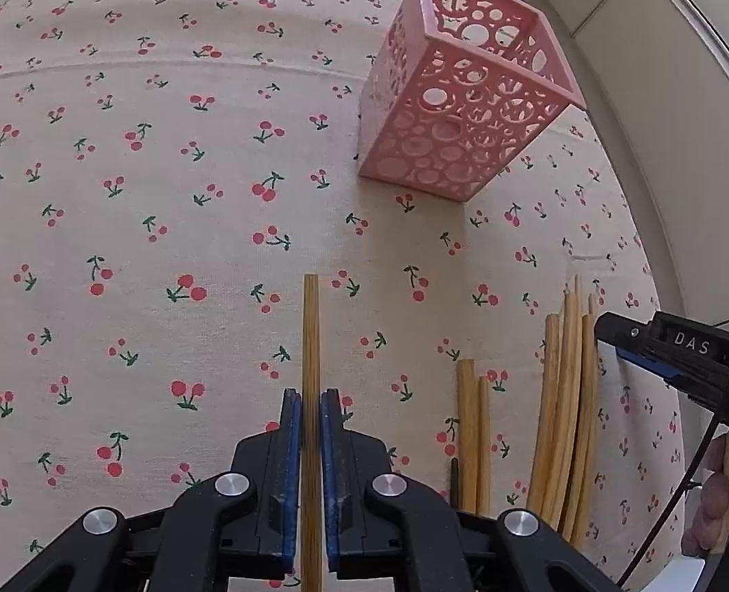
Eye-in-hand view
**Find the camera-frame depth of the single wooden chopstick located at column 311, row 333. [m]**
~0.140 m

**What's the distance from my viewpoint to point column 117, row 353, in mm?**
~153 mm

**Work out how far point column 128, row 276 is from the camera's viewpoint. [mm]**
~164 mm

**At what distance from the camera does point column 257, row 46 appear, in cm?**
~22.9 cm

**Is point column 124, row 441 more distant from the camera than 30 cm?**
No

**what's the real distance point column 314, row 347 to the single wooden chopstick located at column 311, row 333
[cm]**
~0.6 cm

